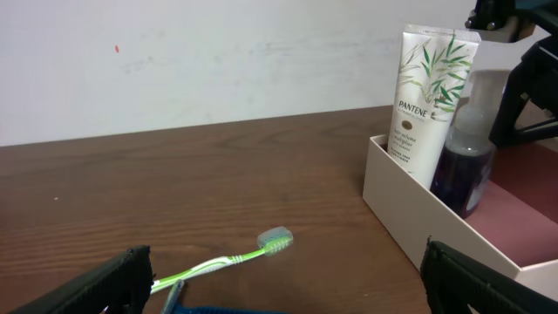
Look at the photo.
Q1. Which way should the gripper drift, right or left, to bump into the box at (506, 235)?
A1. Right

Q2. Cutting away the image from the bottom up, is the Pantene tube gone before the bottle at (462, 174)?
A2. No

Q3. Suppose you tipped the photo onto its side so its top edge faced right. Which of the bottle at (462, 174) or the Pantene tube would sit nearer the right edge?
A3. The Pantene tube

